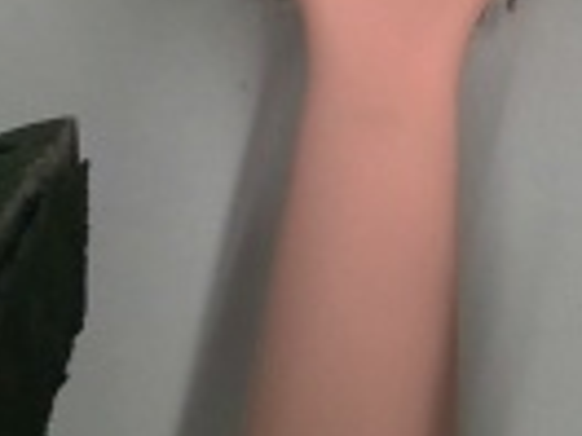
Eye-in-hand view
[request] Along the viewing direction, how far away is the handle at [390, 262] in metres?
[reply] 0.115 m
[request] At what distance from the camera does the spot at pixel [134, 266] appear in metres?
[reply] 0.146 m
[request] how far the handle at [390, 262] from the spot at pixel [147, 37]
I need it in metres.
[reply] 0.063 m
